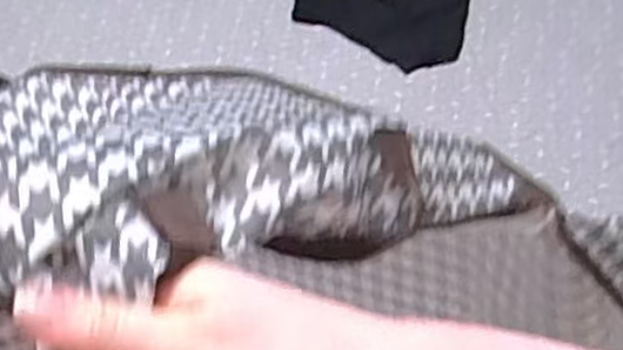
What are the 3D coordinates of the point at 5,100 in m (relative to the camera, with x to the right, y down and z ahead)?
(-0.214, -0.052, 0.615)

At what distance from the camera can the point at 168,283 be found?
0.29 metres

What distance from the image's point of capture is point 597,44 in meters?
1.28

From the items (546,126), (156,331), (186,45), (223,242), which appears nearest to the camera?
(156,331)

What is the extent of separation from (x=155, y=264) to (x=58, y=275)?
0.04m

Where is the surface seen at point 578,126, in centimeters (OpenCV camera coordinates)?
(38.2, -7.0, 120.6)

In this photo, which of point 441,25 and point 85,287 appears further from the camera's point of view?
point 441,25

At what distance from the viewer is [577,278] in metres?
0.50

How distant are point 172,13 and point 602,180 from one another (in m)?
0.73

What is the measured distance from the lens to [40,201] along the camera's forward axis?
298 millimetres

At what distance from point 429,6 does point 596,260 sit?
0.88 metres

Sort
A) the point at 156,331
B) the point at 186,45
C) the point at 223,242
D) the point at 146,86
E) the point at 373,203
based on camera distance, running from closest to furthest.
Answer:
the point at 156,331 < the point at 223,242 < the point at 373,203 < the point at 146,86 < the point at 186,45

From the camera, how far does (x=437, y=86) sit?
1263 millimetres

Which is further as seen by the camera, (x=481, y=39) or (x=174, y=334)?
(x=481, y=39)

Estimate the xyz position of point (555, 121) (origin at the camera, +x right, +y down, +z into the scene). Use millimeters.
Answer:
(352, -77, 1219)

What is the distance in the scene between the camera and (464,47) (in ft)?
4.27

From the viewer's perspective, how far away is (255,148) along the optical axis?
0.33 metres

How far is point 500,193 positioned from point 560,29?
89.6cm

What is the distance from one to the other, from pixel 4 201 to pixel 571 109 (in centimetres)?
104.7

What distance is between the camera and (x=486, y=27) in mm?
1322

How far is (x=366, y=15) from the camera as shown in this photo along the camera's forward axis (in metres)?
1.34

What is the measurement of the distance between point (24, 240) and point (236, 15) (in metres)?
1.14

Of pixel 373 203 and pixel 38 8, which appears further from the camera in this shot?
pixel 38 8
